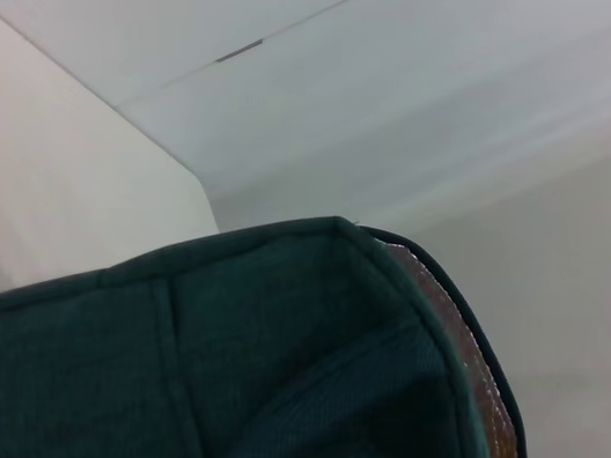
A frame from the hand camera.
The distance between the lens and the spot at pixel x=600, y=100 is 104 centimetres.
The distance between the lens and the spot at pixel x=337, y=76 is 70 centimetres.
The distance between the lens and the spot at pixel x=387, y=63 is 70 centimetres.
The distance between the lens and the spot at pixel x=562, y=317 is 138 centimetres.
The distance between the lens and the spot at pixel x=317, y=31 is 60 centimetres.
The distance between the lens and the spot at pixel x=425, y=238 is 143 centimetres.
